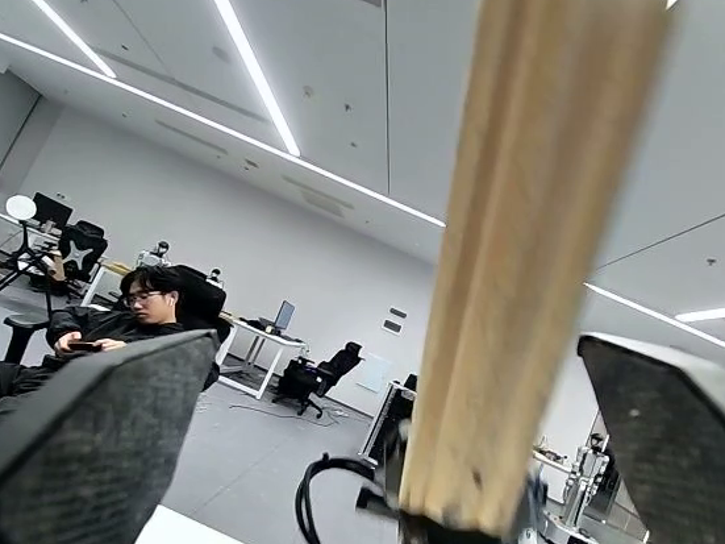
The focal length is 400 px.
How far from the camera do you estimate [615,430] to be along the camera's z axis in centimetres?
6.9

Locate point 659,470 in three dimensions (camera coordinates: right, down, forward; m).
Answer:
(0.045, 0.030, 0.056)

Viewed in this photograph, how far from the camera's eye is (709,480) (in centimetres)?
4.7

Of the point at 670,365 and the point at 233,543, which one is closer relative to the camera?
the point at 670,365

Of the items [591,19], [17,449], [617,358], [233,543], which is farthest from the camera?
[233,543]

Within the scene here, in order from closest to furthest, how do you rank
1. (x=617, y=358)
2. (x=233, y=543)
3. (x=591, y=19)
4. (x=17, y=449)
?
(x=17, y=449), (x=617, y=358), (x=591, y=19), (x=233, y=543)

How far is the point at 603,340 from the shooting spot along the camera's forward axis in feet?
0.254

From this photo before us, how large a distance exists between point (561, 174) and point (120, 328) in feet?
5.440

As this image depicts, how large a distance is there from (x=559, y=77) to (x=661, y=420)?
0.341ft

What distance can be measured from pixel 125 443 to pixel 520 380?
0.116 m

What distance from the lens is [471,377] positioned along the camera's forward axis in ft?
0.447

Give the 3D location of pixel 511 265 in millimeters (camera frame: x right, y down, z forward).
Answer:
(50, -2, 132)

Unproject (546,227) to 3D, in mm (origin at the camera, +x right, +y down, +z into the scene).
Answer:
(60, -15, 129)

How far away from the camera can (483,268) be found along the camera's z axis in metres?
0.135

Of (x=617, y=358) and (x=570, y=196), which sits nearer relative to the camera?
(x=617, y=358)

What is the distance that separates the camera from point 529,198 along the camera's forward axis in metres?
0.128

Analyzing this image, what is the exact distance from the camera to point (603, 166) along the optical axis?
125mm

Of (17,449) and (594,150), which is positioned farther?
(594,150)

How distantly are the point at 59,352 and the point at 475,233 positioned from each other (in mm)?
1550

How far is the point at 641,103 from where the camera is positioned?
0.397 feet

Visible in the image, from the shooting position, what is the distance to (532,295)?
132 millimetres

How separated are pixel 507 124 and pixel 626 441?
0.099 meters

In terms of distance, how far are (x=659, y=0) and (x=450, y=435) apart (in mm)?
146
